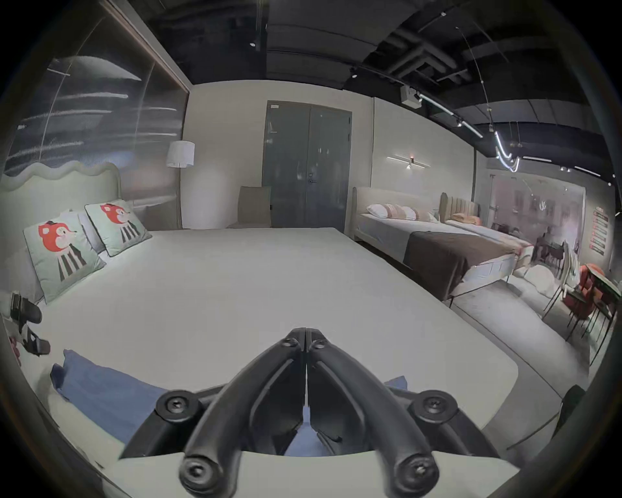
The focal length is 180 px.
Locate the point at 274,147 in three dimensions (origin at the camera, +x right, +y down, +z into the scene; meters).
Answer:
(-0.572, -1.626, 2.594)

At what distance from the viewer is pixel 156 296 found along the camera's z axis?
425mm

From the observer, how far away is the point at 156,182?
1705 mm

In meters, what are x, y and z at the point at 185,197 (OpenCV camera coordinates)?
(-2.005, -0.840, 2.435)

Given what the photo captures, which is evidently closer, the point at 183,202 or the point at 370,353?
the point at 370,353

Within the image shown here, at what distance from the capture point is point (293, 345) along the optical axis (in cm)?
8.8

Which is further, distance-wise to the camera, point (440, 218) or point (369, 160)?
point (440, 218)

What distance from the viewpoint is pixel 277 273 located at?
66.6cm

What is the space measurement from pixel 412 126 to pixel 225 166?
3676 mm

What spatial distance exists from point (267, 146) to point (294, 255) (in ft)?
8.055

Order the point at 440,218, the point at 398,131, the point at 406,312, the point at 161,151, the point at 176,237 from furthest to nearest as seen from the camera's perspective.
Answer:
1. the point at 440,218
2. the point at 398,131
3. the point at 161,151
4. the point at 176,237
5. the point at 406,312

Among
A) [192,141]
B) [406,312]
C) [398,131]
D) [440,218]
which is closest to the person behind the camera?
[406,312]

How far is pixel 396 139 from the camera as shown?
290.9 cm

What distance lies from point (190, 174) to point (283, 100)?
1935 millimetres

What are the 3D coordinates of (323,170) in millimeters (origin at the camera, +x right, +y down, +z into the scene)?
(207, -1326, 2879)

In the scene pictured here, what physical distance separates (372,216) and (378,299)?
2.448m

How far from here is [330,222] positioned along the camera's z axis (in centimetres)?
320.8

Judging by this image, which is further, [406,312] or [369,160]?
[369,160]

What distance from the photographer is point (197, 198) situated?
2.497m

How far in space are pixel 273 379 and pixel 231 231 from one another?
1.302m

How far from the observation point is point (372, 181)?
10.102 ft

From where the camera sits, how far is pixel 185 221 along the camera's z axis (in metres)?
2.524

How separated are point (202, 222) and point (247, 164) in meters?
1.172
